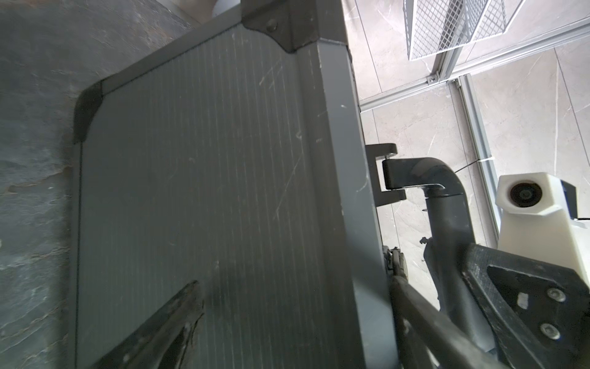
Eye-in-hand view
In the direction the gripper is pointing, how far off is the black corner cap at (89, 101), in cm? 10.0 cm
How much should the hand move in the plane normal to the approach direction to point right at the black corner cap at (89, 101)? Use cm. 15.4 cm to the left / 6.6 cm up
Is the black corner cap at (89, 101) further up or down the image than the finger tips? up
